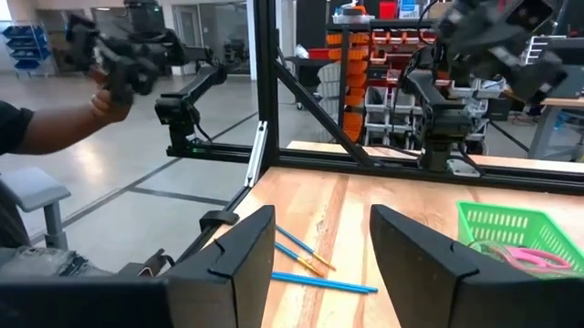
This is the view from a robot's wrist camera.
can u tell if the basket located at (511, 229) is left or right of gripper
Right

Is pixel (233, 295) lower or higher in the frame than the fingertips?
Lower

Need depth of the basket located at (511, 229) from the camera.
41.5 centimeters

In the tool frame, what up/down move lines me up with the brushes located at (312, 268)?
Down 20.8 centimeters

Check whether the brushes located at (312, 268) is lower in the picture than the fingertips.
Yes

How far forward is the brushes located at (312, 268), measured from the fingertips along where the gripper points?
21.9 centimeters

